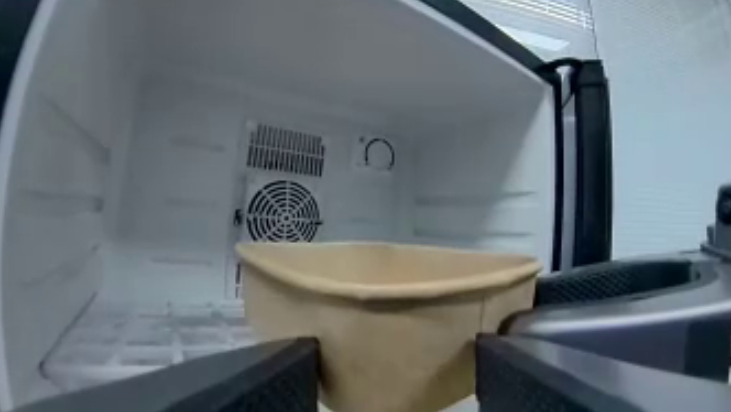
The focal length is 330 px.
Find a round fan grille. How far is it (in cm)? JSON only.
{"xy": [285, 212], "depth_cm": 34.7}
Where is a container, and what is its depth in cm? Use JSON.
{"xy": [397, 318], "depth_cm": 8.9}
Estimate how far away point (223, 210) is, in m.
0.320
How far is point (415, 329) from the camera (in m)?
0.090
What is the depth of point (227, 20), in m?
0.217
